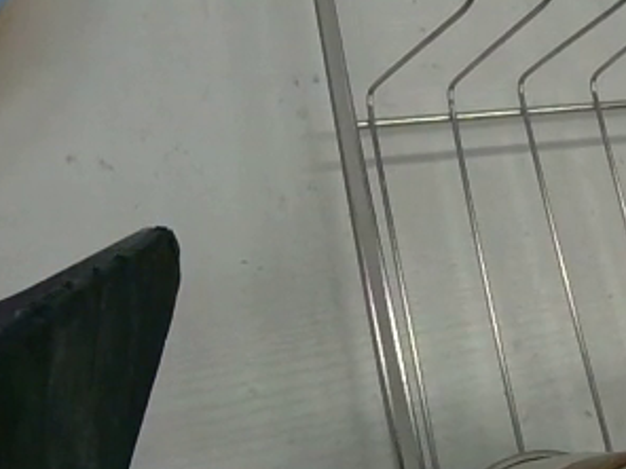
1. Is point x=599, y=132 further back in the scene than point x=70, y=317? (Y/N)
Y
2. Is point x=113, y=444 further back in the scene than point x=269, y=341? (Y/N)
N
3. What's the depth to point x=419, y=385?
Looks like 0.291 m.
4. Tell me the distance from the viewpoint to point x=419, y=89.
0.331 m.
5. Along the viewing direction, how far away is point x=182, y=339?
About 0.292 m from the camera.
6. Quick check: how far is point x=182, y=339 from point x=419, y=385?
Roughly 0.082 m.
